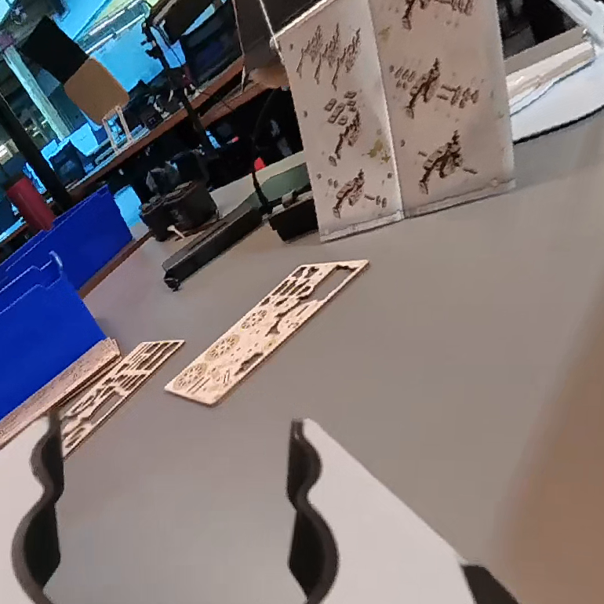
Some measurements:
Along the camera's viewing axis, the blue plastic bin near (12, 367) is six hundred eighty-three millimetres out.
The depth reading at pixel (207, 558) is two hundred ninety-four millimetres.
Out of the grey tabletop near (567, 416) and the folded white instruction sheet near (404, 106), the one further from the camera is the folded white instruction sheet.
